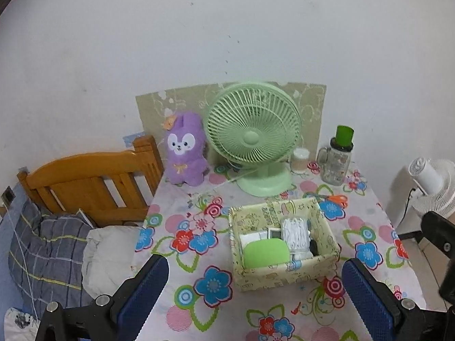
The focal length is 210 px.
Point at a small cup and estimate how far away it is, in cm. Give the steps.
Pixel: (301, 154)
Edge pixels: (296, 173), (302, 147)
Apparent size = √((302 - 296)² + (173 - 147)²) = 27 px
Real size ≈ 8.9 cm
Depth = focal length × real size / apparent size = 210 × 8.9 / 27 = 69.2 cm
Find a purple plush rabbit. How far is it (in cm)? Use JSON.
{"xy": [186, 140], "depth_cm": 57.7}
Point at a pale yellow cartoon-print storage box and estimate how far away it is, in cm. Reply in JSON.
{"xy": [255, 217], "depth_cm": 46.2}
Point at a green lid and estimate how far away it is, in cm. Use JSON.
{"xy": [344, 133], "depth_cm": 52.3}
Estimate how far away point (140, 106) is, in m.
0.555
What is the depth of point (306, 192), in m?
0.615
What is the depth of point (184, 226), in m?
0.531
